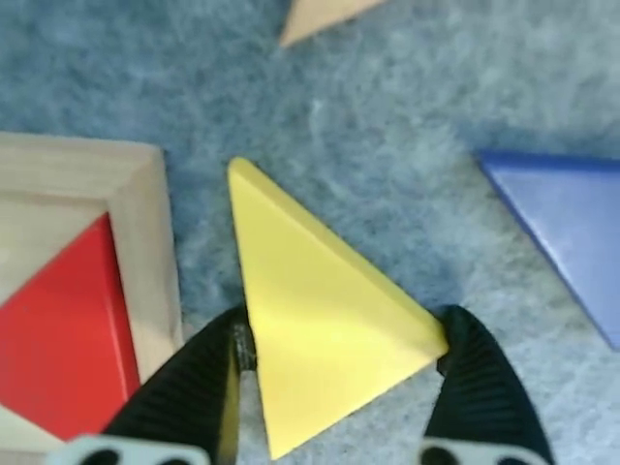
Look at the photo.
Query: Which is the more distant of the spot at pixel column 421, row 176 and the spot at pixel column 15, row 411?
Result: the spot at pixel column 15, row 411
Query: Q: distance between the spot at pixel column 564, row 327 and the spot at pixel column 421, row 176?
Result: approximately 5.4 centimeters
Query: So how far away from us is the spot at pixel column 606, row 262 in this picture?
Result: approximately 8.9 centimeters
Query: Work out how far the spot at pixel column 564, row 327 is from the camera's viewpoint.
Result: approximately 10.5 centimeters
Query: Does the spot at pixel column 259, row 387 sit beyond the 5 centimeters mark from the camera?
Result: yes
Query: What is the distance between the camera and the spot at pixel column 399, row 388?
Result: approximately 12.0 centimeters
